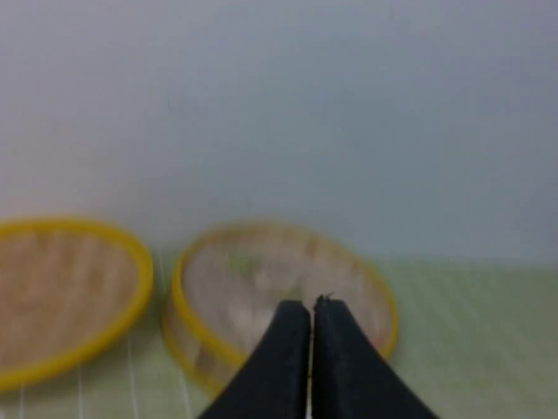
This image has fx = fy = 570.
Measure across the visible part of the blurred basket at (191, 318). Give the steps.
Actual span ≈ 26.4 cm
Edges: (162, 321), (382, 277)
Apparent span = sqrt((382 - 162)^2 + (321 - 277)^2) = 224 px
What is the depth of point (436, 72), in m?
0.685
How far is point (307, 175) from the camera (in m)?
0.740
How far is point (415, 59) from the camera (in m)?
0.667
